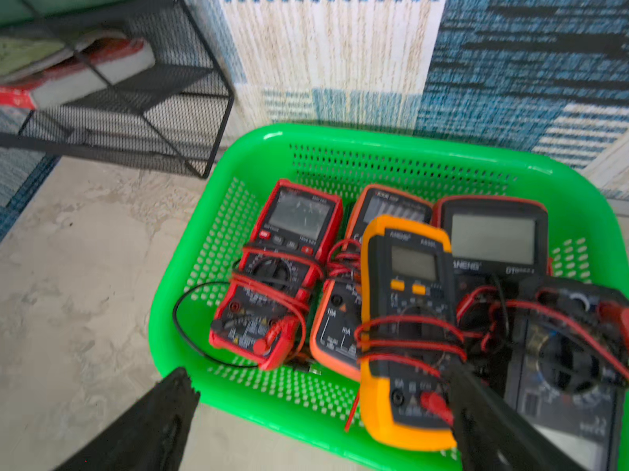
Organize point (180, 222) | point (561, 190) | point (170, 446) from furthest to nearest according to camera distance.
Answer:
point (180, 222), point (561, 190), point (170, 446)

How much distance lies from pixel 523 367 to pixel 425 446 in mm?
77

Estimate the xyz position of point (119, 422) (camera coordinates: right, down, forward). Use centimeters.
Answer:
(-5.1, 4.6, 7.1)

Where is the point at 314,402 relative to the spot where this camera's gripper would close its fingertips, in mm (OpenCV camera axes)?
(-2, 74, 117)

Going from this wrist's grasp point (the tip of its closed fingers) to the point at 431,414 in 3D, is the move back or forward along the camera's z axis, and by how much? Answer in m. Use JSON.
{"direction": "forward", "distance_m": 0.064}

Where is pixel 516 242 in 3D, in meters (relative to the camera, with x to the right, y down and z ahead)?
(0.166, 0.006, 0.215)

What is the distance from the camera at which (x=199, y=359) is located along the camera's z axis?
0.233 m

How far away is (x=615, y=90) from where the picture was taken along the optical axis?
0.245 metres

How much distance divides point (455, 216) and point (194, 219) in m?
0.248

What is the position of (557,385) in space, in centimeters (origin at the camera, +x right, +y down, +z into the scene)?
(14.9, 8.6, 16.1)

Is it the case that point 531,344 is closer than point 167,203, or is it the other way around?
point 531,344

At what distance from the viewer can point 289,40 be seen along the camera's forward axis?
283 millimetres

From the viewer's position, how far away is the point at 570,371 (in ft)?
0.506

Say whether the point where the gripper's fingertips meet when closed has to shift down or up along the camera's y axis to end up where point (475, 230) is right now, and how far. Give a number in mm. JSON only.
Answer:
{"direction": "up", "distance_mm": 54}

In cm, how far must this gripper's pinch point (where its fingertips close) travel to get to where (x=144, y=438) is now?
5.3

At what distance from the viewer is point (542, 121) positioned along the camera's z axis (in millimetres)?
287

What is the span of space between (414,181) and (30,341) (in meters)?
0.524

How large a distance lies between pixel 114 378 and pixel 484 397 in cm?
39.4

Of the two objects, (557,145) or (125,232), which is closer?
(557,145)

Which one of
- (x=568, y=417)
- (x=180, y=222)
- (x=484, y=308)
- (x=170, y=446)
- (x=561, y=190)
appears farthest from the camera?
(x=180, y=222)

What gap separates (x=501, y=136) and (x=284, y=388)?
1.162 feet

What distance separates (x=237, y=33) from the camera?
0.954 feet

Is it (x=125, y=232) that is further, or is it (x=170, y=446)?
(x=125, y=232)

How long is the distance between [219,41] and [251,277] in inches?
10.04

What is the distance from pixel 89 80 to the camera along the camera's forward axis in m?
0.243

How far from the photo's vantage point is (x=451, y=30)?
0.782 ft

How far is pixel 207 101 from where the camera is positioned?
0.360 m
